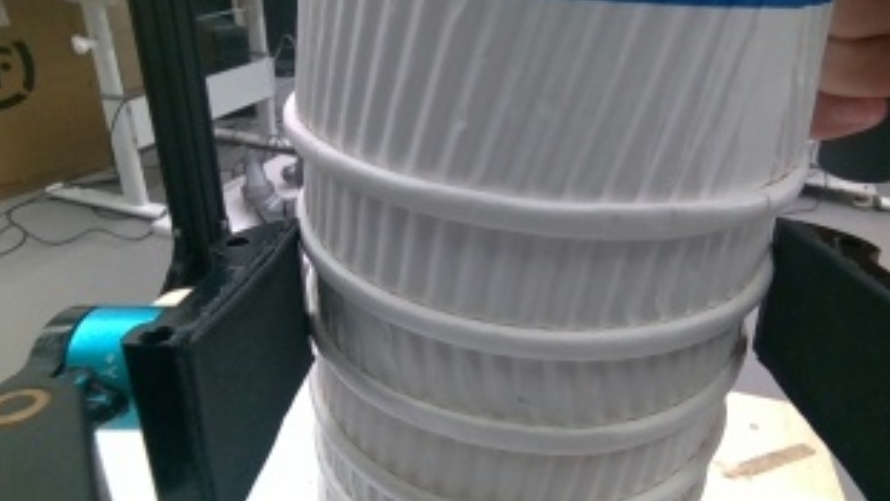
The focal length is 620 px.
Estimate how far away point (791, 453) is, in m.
0.457
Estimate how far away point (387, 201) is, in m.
0.067
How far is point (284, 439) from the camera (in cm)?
42.7
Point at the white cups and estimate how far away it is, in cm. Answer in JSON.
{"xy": [530, 264], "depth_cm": 6.6}
